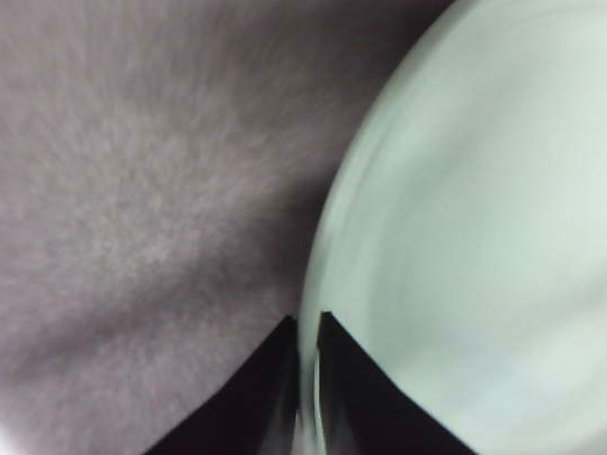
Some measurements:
> What distance separates the surface at (370, 179) from the camera in m? A rough figure will do.
0.13
> What's the distance to the surface at (345, 139) from the camera position in m? A rough figure will do.
0.14
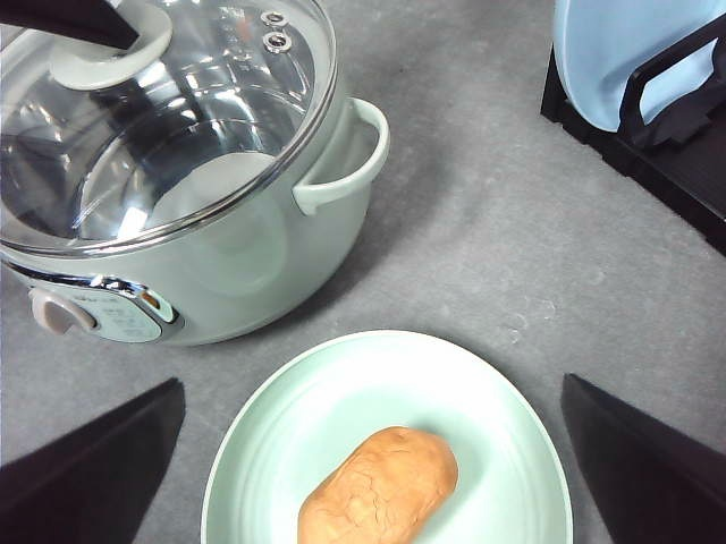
> What distance separates the surface at (103, 160) from the camera in m? A rough figure will do.
0.40
> What's the distance to the surface at (623, 256) from the camera position in m? A rough figure will do.
0.36
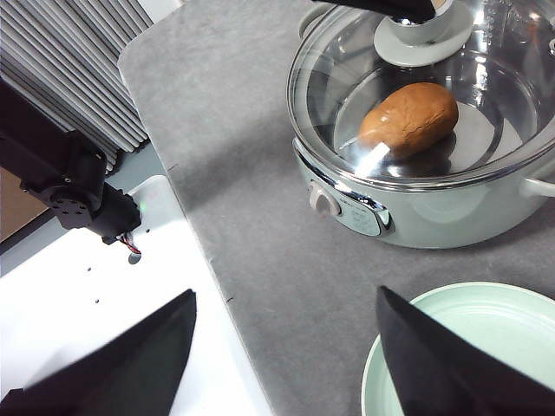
> What distance separates the surface at (278, 345) from the camera in m? A rough figure will do.
0.40
> What's the distance to the surface at (212, 379) from the camera position in m? A rough figure will do.
0.40
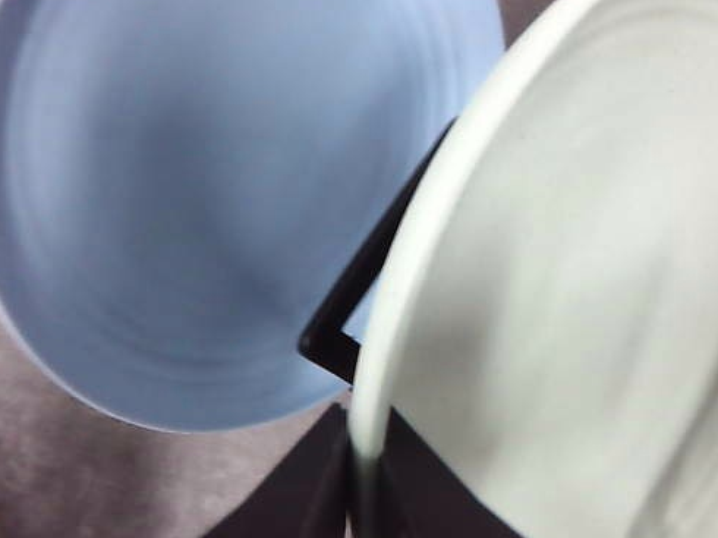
> What distance separates the surface at (186, 491) from the camera in m? A rough figure will do.
0.32
> What's the distance to the surface at (655, 54) from the camera position in m? A rough figure will do.
0.14
